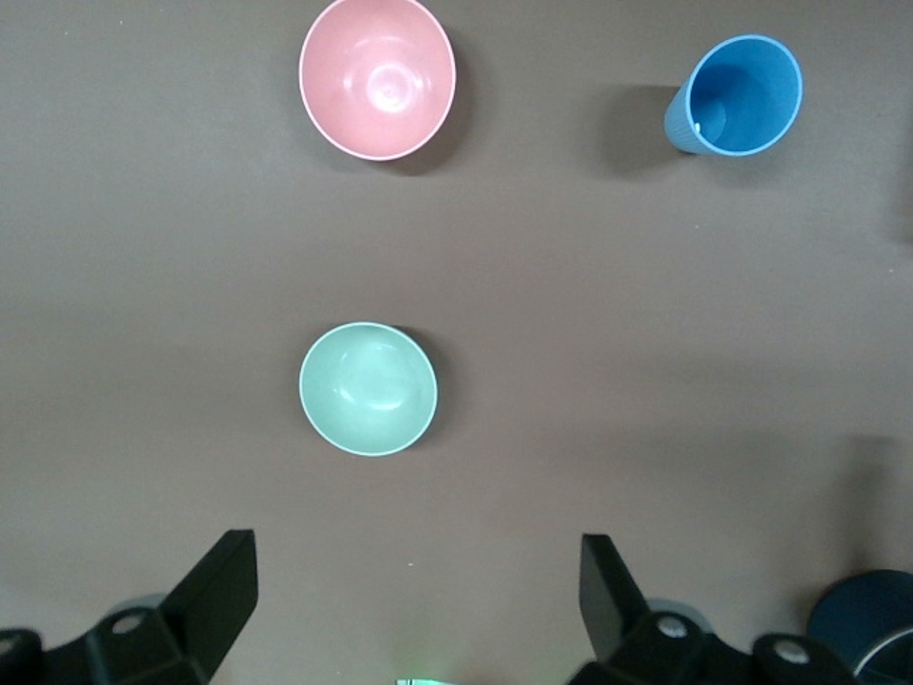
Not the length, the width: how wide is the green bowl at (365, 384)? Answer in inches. 5.4 in
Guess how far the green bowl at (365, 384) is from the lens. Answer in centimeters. 58.4 cm
